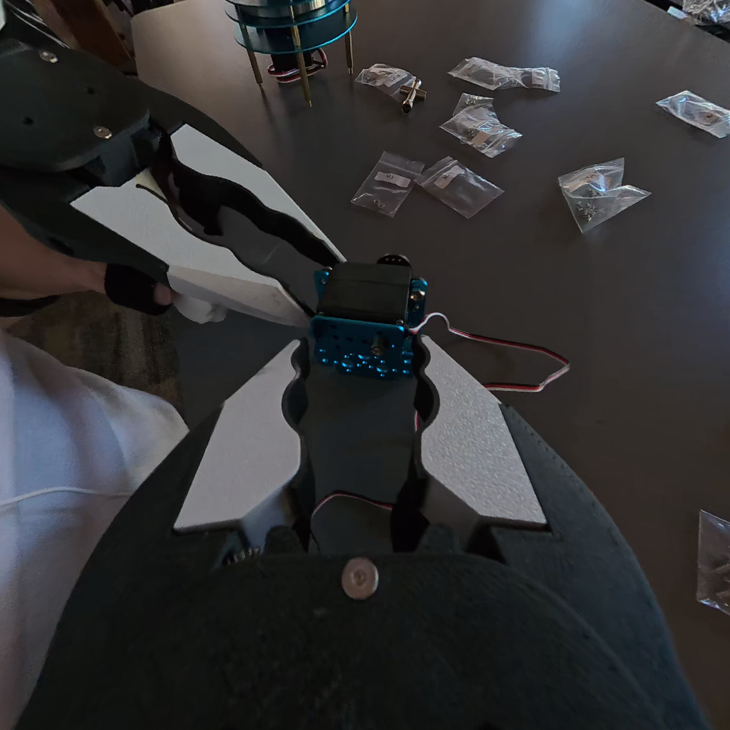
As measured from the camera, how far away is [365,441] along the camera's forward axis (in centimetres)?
17.6

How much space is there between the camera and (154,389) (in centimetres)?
130.9

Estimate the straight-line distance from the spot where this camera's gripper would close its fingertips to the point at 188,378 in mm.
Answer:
126

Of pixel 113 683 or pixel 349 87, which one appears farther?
pixel 349 87

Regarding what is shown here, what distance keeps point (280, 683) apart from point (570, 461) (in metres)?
0.174

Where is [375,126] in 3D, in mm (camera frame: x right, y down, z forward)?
(10, -229, 294)

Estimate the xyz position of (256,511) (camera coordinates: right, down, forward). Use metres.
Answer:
(-0.023, 0.031, 0.064)

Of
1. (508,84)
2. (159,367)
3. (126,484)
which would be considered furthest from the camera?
(159,367)

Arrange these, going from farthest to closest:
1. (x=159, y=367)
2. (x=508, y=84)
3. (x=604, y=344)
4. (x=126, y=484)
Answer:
(x=159, y=367), (x=508, y=84), (x=604, y=344), (x=126, y=484)

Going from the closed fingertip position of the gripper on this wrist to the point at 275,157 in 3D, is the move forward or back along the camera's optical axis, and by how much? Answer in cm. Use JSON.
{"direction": "forward", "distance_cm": 13.4}

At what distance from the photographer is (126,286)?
0.521ft

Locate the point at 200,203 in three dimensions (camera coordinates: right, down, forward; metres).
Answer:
(-0.089, -0.088, 0.167)

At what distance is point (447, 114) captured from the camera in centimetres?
29.4

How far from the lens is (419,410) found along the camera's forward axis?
0.367 feet

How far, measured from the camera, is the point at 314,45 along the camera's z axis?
0.889ft

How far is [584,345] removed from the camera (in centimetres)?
19.0

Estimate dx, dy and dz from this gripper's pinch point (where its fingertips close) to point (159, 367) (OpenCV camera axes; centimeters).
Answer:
(-90.5, 2.6, 119.8)

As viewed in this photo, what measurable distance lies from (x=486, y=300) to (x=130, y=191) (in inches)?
7.86

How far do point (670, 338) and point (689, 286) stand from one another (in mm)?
46

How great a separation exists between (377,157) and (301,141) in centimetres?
7.9

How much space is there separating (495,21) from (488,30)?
2.3 cm

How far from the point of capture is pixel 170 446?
17.7 centimetres

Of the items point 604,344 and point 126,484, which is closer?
point 126,484

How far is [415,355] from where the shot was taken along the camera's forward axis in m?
0.128

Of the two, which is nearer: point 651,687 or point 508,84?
point 651,687

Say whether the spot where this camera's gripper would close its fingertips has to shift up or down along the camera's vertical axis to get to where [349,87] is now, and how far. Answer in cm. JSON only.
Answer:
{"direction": "up", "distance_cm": 28.2}
